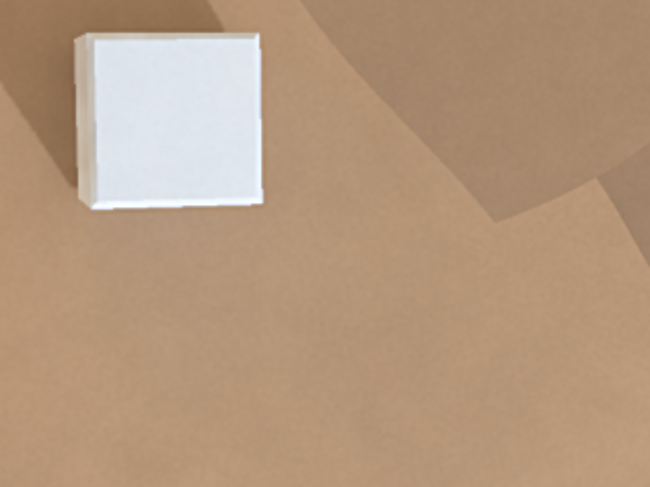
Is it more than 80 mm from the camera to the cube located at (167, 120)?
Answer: yep
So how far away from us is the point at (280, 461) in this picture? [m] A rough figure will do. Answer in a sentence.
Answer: The z-distance from the camera to the point at (280, 461) is 0.17 m.
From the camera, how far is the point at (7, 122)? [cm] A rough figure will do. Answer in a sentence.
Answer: Relative to the camera, the point at (7, 122) sits at a depth of 16 cm.
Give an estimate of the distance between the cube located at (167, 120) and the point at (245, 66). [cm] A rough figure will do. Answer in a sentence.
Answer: Going straight from the cube located at (167, 120) to the point at (245, 66) covers 1 cm.
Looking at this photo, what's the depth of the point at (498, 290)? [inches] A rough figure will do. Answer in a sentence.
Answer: The point at (498, 290) has a depth from the camera of 7 in.
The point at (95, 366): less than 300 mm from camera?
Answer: yep
